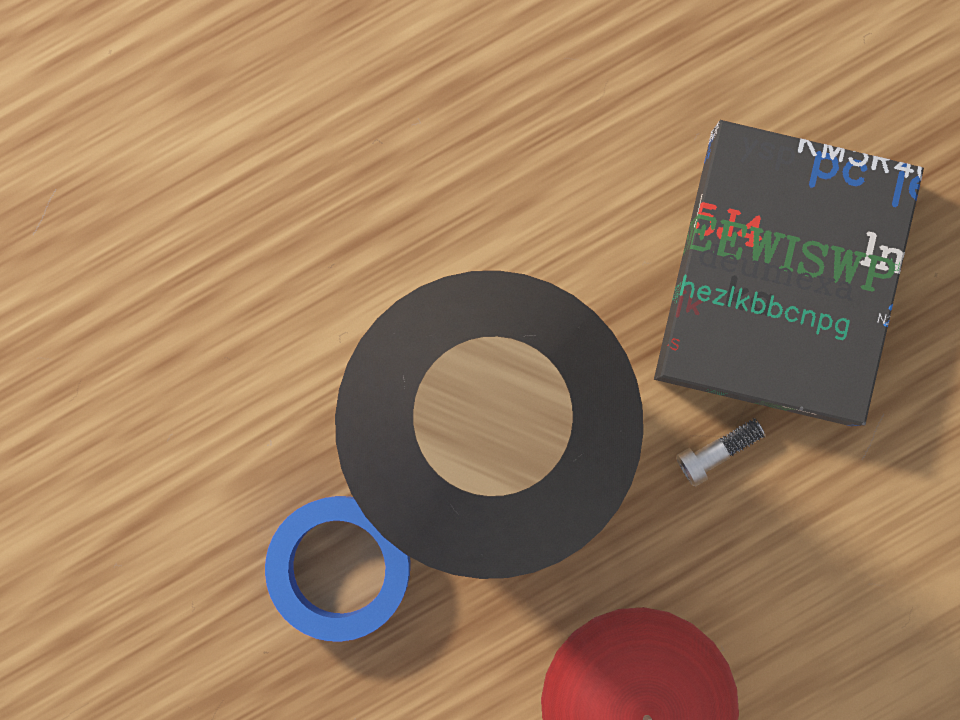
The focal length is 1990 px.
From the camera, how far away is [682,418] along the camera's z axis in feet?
2.214

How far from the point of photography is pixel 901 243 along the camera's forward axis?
2.135ft

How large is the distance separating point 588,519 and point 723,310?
18.9 centimetres

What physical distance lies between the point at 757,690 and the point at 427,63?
241 mm

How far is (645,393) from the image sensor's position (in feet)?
2.215

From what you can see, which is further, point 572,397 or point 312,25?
point 312,25

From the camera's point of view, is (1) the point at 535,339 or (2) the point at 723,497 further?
(2) the point at 723,497

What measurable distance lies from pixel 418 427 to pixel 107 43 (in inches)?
13.76

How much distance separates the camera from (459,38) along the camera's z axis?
681mm

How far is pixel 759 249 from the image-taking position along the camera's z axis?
0.651 m

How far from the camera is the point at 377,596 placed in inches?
25.71

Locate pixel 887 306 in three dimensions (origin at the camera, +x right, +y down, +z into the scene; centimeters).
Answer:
(13.3, -1.7, 65.0)

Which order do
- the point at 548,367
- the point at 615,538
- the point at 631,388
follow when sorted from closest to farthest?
1. the point at 548,367
2. the point at 631,388
3. the point at 615,538

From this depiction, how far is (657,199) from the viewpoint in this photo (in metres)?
0.678

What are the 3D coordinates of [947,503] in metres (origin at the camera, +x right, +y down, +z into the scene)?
(0.158, 0.049, 0.674)

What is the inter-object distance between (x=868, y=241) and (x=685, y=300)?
63mm

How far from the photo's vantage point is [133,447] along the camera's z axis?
0.674 metres
